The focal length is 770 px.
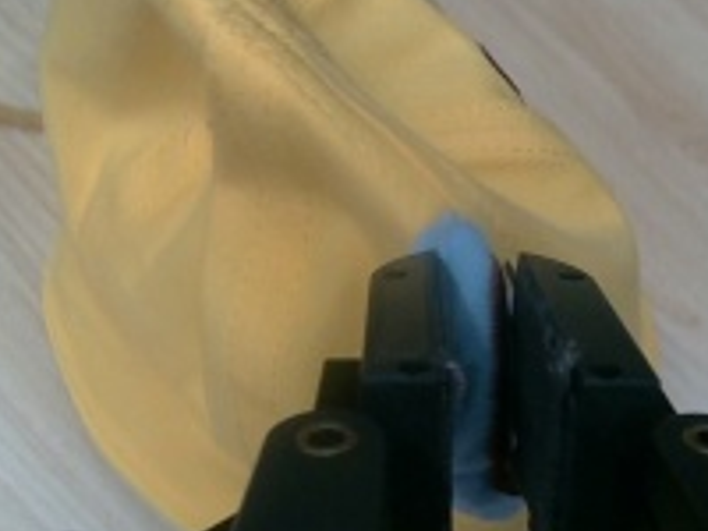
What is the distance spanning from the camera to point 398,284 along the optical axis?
9.8cm

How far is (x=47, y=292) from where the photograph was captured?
259mm

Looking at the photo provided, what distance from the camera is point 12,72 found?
0.29 m

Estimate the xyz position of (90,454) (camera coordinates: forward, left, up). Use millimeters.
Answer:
(247, 83, -60)

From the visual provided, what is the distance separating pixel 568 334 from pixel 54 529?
0.21 m

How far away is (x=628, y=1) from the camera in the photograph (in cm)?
32.6

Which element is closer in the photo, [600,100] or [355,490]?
[355,490]

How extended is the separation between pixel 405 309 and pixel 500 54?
244 mm

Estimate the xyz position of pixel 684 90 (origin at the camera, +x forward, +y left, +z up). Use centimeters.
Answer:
(31.5, -13.8, 7.3)

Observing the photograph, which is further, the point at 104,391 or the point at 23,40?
the point at 23,40

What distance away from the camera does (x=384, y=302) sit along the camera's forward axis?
0.09m

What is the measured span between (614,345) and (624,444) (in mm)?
11

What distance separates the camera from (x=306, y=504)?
0.06m

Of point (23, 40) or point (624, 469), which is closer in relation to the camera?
point (624, 469)

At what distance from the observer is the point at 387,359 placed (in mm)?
80

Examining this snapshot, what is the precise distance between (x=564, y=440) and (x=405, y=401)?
17mm

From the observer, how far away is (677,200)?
29.8 centimetres
